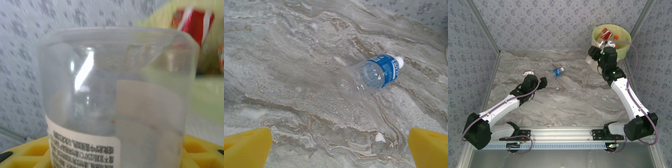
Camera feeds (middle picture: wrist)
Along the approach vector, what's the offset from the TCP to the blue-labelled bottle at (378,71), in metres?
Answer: About 0.171 metres.
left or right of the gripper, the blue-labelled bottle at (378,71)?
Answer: Right.
